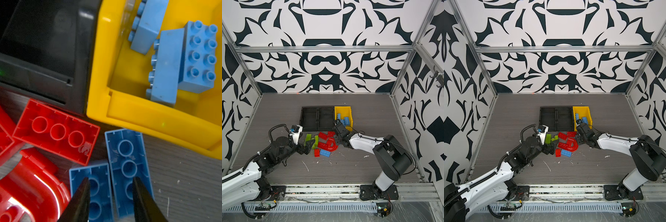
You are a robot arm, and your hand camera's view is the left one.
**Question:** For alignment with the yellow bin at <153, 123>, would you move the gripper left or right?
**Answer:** right

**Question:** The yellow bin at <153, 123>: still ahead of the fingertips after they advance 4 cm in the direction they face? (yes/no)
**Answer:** No.

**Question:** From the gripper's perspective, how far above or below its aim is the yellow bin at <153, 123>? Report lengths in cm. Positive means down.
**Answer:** -4

